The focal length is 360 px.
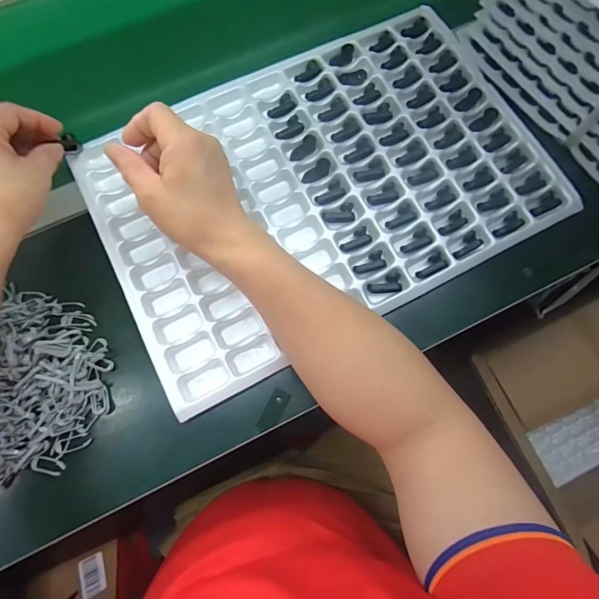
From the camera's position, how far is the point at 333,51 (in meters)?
0.434

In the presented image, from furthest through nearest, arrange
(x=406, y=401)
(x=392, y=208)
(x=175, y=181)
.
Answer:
(x=392, y=208) > (x=406, y=401) > (x=175, y=181)

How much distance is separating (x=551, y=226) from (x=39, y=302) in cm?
53.8

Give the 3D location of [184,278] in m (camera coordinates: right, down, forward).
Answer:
(-0.119, -0.022, 0.369)

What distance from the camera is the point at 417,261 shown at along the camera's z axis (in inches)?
15.13

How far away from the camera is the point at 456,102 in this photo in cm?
42.7

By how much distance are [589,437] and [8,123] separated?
1213mm

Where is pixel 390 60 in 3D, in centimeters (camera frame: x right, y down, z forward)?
(11.0, -29.0, 43.4)

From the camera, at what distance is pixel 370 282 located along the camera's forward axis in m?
0.371

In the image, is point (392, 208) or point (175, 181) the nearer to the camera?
point (175, 181)

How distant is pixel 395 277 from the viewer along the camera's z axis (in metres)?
0.372

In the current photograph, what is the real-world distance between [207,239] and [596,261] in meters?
0.418

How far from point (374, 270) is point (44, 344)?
336mm

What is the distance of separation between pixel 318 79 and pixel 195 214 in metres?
0.269

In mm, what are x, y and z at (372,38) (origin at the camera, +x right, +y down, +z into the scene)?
(90, -324, 445)

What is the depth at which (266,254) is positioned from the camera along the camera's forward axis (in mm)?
290

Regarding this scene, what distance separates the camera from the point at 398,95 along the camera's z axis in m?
0.424

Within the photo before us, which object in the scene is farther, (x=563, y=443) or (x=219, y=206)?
(x=563, y=443)

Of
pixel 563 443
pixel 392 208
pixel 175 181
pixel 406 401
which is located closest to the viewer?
pixel 175 181

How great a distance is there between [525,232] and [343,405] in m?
0.270

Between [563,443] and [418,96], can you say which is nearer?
[418,96]

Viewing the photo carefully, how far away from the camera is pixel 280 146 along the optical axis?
0.404 metres

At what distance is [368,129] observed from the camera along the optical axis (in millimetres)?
408
